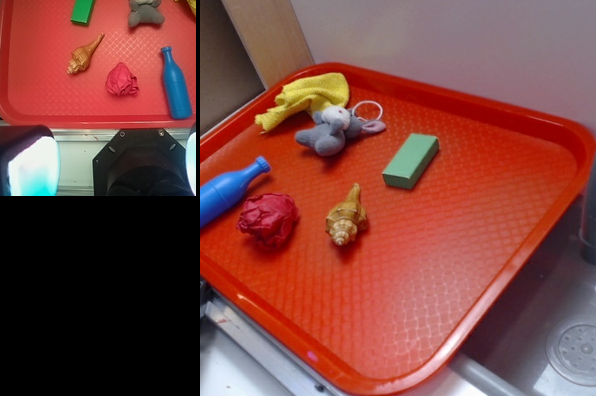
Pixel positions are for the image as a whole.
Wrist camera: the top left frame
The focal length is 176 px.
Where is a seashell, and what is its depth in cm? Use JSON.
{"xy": [84, 54], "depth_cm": 28.7}
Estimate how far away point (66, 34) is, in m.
0.311
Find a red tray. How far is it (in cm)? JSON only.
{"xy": [115, 115], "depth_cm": 29.1}
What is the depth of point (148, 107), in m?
0.289
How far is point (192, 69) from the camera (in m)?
0.291
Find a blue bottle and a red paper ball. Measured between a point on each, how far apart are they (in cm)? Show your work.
Blue bottle: at (175, 84), depth ≈ 26.5 cm
Red paper ball: at (122, 79), depth ≈ 27.3 cm
Difference in the image plane ≈ 8.1 cm
Depth difference = 27.3 − 26.5 = 0.8 cm
Distance = √(difference in the image plane² + depth difference²) = √(8.1² + 0.8²) = 8.1 cm
